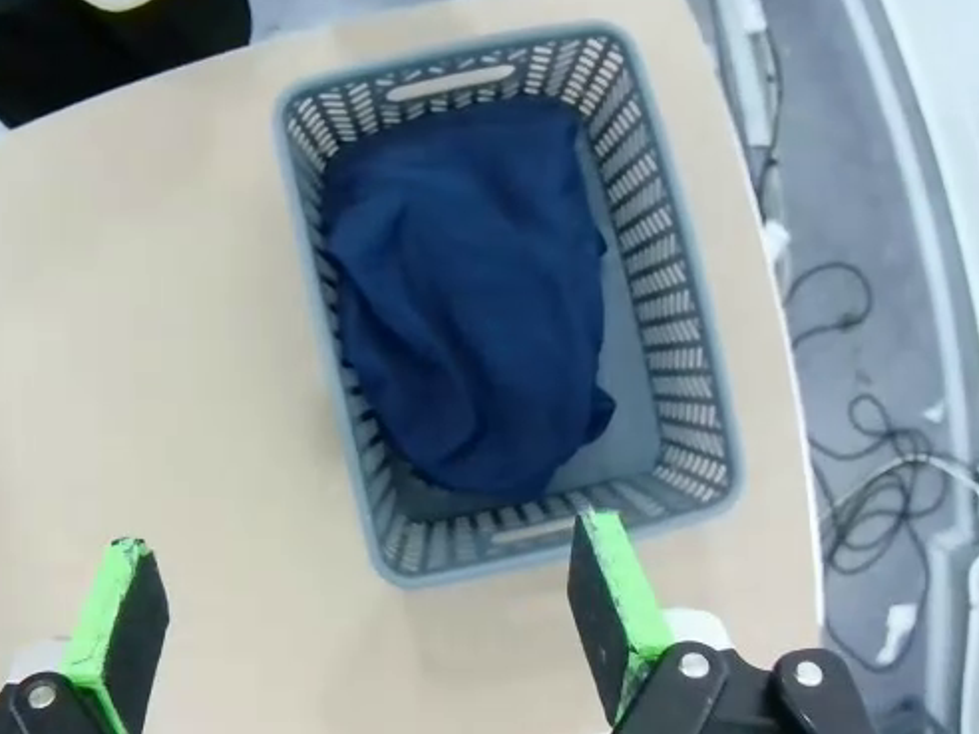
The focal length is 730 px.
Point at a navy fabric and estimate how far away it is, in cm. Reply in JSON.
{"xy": [466, 247], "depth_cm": 45.5}
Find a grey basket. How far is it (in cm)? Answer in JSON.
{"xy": [665, 462], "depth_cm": 49.8}
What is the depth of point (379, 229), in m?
0.458
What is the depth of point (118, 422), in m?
0.539
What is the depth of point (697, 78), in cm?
50.6
